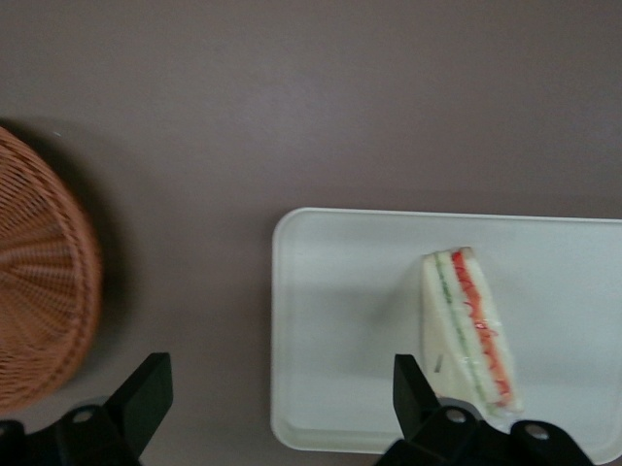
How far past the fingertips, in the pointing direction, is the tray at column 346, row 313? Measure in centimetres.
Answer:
Approx. 21.2 centimetres.
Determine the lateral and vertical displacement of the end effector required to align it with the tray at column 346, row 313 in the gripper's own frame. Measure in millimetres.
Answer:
47 millimetres right; 60 millimetres down.
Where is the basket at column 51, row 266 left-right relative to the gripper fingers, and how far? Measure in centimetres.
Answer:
24.4 centimetres left.
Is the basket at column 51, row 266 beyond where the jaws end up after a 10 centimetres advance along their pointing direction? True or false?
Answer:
True.
